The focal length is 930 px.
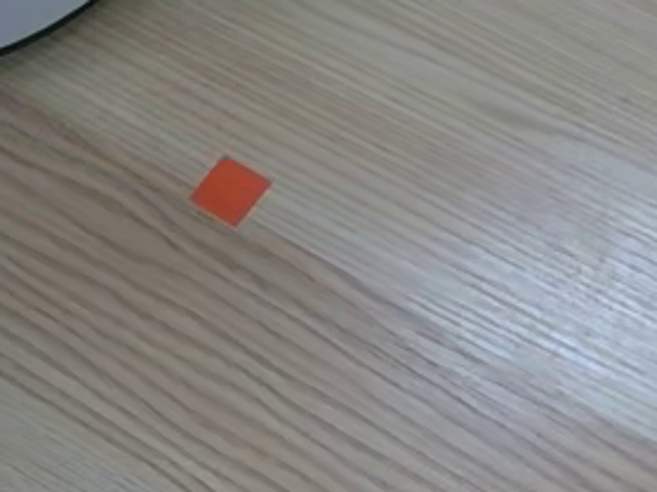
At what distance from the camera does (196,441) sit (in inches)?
10.85

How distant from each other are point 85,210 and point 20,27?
0.210 feet

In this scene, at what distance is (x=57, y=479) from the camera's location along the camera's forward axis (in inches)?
10.65

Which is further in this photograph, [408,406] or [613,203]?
[613,203]

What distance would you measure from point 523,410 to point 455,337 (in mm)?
29

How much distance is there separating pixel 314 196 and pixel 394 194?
2.6 cm

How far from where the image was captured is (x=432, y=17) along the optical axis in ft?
1.089

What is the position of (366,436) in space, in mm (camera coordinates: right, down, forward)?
(11, 55, 277)

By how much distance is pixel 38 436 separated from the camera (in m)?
0.275

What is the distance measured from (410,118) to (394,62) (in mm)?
24

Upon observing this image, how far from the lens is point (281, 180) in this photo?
1.004 feet

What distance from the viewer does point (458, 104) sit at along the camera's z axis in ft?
1.046

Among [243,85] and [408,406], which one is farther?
[243,85]

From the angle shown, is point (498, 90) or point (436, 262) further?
point (498, 90)

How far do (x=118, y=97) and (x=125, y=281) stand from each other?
6.6 centimetres

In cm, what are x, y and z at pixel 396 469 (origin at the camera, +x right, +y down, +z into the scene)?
(2.0, 6.3, 27.4)

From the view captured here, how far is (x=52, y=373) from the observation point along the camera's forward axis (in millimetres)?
281

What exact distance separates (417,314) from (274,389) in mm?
49

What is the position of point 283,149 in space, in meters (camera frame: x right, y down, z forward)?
(-0.015, -0.033, 0.310)

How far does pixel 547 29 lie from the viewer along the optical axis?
332 millimetres

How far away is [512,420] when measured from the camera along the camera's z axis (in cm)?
28.0
